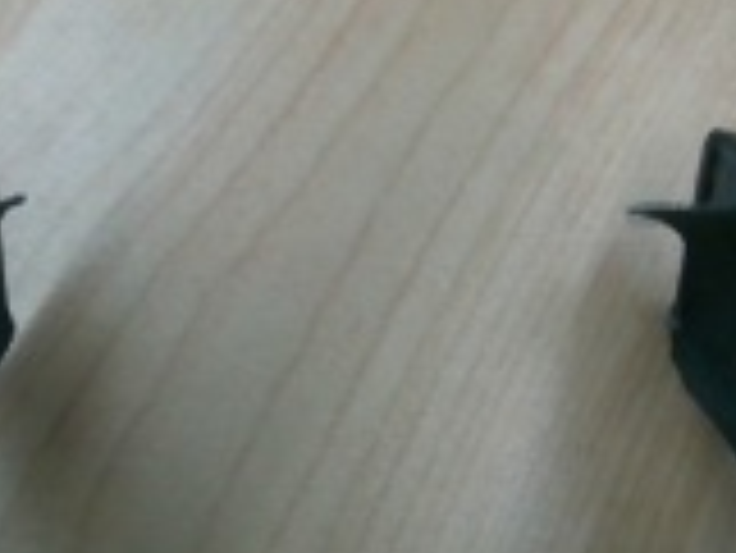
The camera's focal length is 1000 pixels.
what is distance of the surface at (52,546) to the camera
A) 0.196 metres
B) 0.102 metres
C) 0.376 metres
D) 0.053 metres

B)

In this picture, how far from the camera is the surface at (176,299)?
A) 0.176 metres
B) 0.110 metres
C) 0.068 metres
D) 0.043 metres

B)

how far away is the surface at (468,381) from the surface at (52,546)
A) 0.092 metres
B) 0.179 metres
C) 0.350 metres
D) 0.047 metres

D)

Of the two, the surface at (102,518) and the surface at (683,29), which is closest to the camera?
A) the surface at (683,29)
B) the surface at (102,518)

B)

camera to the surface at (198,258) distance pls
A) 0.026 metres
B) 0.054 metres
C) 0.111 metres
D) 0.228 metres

C)

